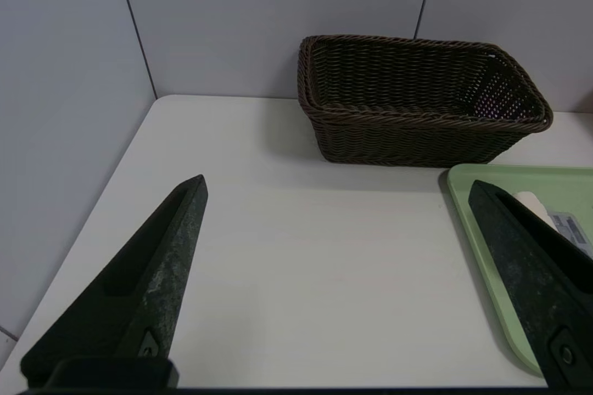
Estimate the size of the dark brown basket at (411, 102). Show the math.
Physical size ≈ 29.4 cm
Edge pixels: (298, 95), (551, 111)
Size in the image = √((551 − 298)² + (111 − 95)²) = 254 px
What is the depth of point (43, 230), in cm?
32.8
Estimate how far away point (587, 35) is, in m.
0.510
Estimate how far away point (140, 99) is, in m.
0.528
